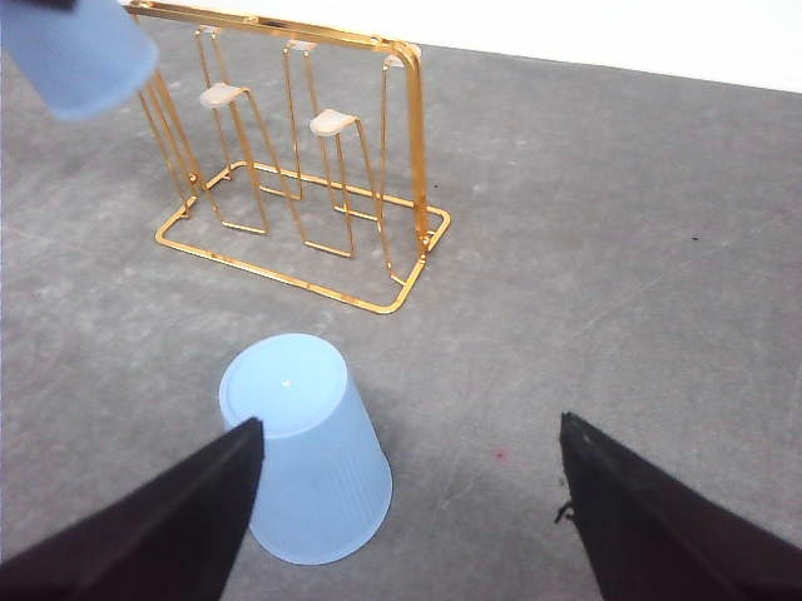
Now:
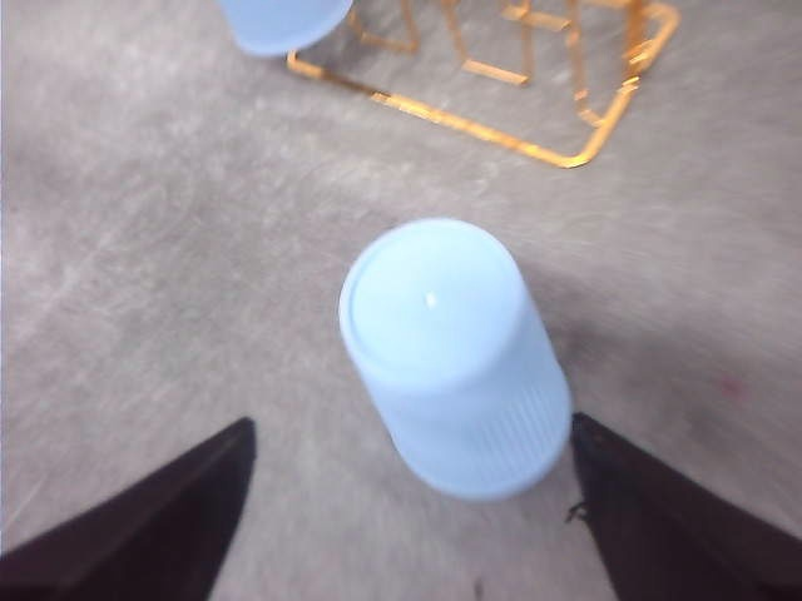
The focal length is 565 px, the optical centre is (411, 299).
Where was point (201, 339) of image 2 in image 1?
[67, 470]
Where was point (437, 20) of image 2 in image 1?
[283, 212]
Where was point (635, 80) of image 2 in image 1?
[425, 256]
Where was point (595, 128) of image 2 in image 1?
[400, 287]
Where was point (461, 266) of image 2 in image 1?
[305, 361]
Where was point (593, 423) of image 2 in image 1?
on the gripper
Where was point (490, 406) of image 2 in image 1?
[328, 458]
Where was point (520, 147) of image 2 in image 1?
[349, 300]
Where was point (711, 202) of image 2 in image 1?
[478, 333]
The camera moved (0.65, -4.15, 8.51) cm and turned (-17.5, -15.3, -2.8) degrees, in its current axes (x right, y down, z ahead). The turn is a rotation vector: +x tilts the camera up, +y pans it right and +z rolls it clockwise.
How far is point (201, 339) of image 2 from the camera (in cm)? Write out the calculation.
Same point in image 1: (67, 470)
Lens distortion: small
With the camera's turn undone = (67, 470) rotated by (17.5, 15.3, 2.8) degrees = (255, 272)
Shift in y = 272 − 339 = -67 px
Pixels from centre = 272 − 299 = -27 px
Depth = (focal length × move down − pixels from centre × move ahead) ÷ shift = (565 × (-4.15) − (-27) × 8.51) ÷ (-67) = (-2344.75 − (-229.77)) ÷ (-67) = -2114.98 ÷ (-67) = 31.6 cm
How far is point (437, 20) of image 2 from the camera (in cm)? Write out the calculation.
Same point in image 1: (283, 212)
Lens distortion: small
With the camera's turn undone = (283, 212) rotated by (17.5, 15.3, 2.8) degrees = (441, 21)
Shift in x = 441 − 437 = 4 px, too small to triangulate
Estimated depth ≈ 37.9 cm
